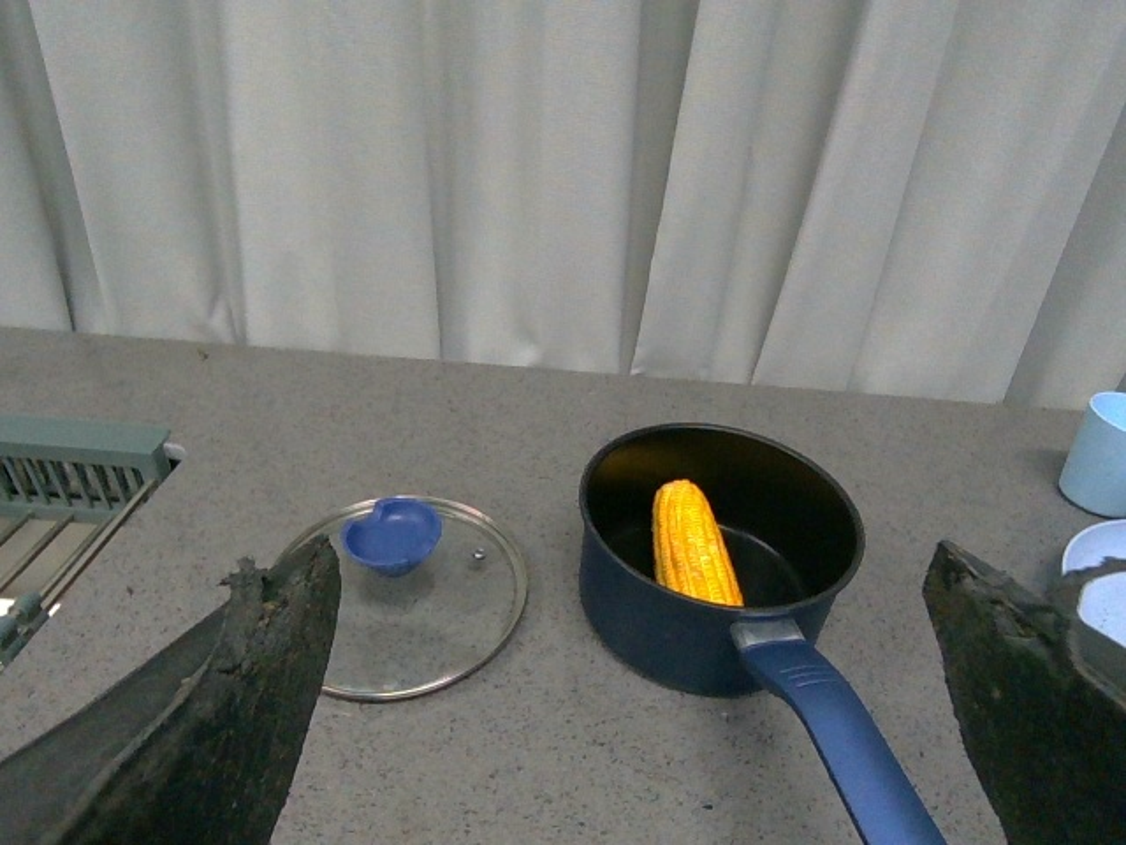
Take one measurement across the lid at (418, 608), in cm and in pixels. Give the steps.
True size ≈ 12.3 cm
Edge pixels: (391, 498), (439, 688)
Apparent size = √((439 - 391)² + (688 - 498)²) = 196 px
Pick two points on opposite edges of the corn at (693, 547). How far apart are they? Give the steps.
True size ≈ 4.2 cm
Edge pixels: (656, 559), (721, 538)
Apparent size = √((721 - 656)² + (559 - 538)²) = 68 px
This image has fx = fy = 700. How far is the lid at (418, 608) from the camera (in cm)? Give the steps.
Depth = focal length × true size / apparent size = 700 × 12.3 / 196 = 43.9 cm
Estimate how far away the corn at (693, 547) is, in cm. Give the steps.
Depth = focal length × true size / apparent size = 700 × 4.2 / 68 = 43.2 cm
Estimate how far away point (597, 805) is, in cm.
35.2
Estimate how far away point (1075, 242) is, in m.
0.651
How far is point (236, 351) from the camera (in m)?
0.721
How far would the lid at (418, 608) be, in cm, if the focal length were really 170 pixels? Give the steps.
Depth = focal length × true size / apparent size = 170 × 12.3 / 196 = 10.7 cm
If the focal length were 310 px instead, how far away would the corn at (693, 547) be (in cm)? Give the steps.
Depth = focal length × true size / apparent size = 310 × 4.2 / 68 = 19.1 cm
